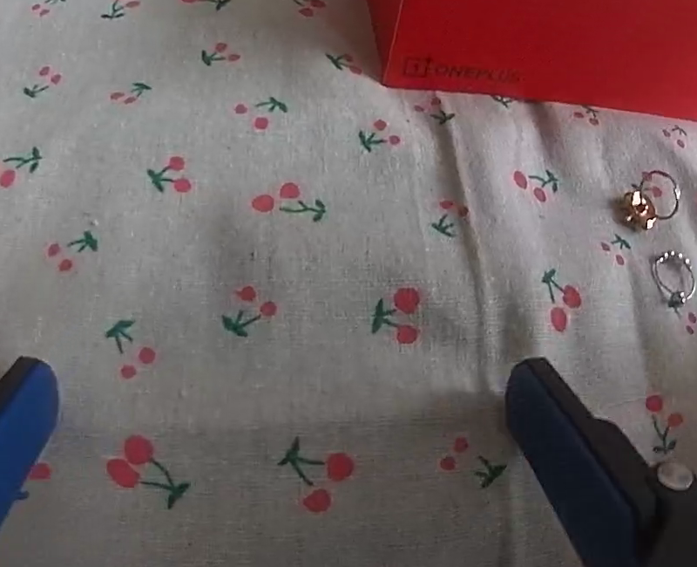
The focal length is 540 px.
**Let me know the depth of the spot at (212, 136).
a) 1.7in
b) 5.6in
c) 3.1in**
b

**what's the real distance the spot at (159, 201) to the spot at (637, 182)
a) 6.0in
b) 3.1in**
a

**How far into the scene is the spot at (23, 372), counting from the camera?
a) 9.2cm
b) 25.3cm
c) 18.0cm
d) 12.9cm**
a

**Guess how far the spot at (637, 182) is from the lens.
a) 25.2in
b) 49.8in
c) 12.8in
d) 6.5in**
d

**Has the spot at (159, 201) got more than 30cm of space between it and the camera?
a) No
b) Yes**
a

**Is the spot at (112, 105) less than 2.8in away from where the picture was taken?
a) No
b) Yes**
a

